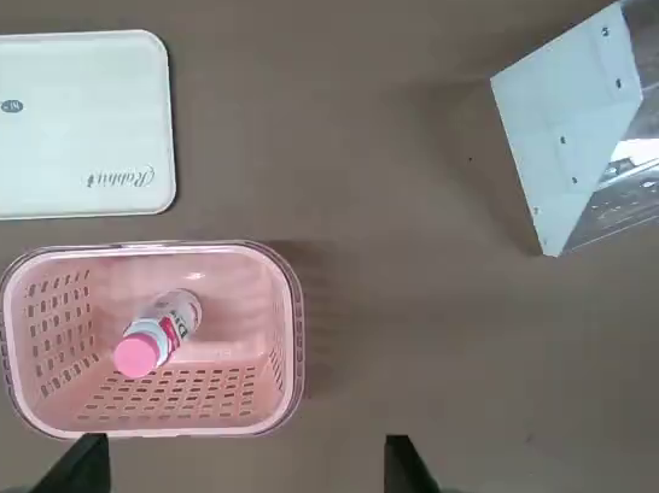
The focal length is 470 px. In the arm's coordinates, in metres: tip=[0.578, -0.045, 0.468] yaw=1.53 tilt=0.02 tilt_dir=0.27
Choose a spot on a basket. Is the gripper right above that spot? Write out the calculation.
Basket: at (149, 410)
Going straight down, the gripper lands at: (272, 277)
Error right in the picture: about -0.138 m
Error up in the picture: about -0.136 m
Picture right, in the arm's axes = (cos(yaw), sin(yaw)) = (cos(1.53), sin(1.53)) = (0.041, 0.999)
Picture up, in the arm's axes = (-sin(yaw), cos(yaw)) = (-0.999, 0.041)
Move = error right * picture right + error up * picture up = -0.138 * (0.041, 0.999) + (-0.136) * (-0.999, 0.041) = (0.130, -0.143) m
New position = tip + move = (0.578, -0.045) + (0.130, -0.143) = (0.708, -0.188) m
Length of the move = sqrt(0.130^2 + (-0.143)^2) = 0.193 m
Lined up (within 0.02 m)? 0.193 >= 0.02, so no
